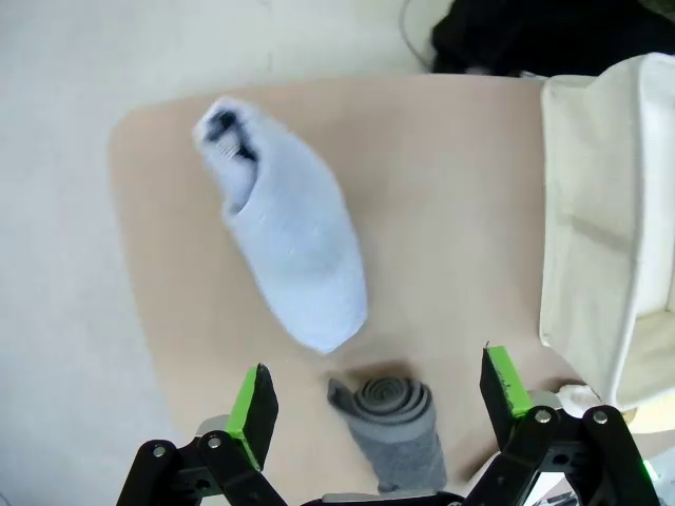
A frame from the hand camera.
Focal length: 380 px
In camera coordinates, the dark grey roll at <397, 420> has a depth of 317 mm.
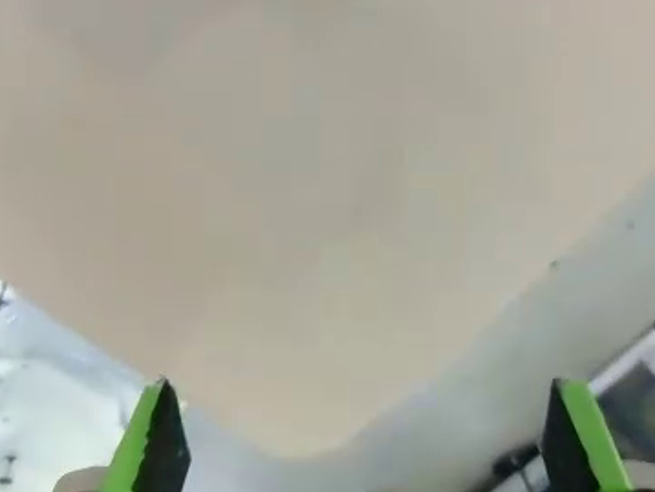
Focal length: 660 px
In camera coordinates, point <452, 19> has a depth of 438 mm.
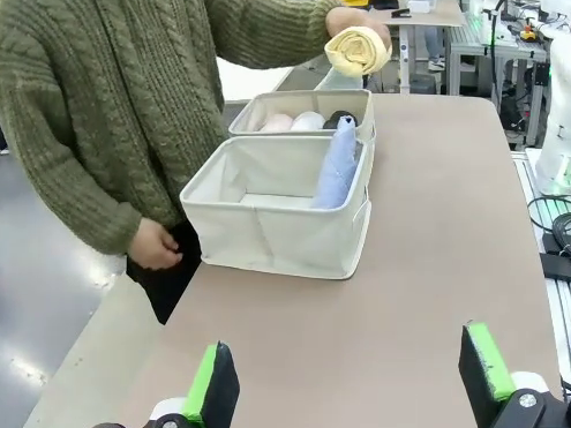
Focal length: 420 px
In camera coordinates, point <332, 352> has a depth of 559 mm.
